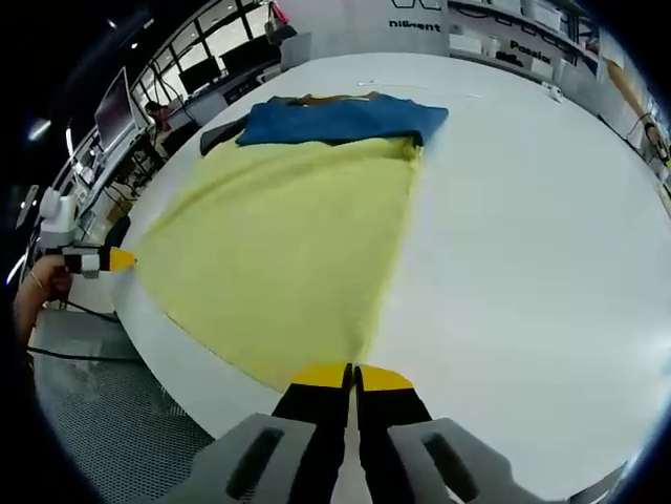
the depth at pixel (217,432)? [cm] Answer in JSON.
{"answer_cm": 10.3}
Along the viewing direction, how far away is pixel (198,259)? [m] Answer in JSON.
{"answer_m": 0.180}
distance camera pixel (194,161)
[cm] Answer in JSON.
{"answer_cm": 31.7}
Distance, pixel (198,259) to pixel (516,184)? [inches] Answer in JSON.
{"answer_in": 12.7}
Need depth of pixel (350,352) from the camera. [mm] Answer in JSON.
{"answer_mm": 122}
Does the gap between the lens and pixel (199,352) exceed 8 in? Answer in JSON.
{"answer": false}
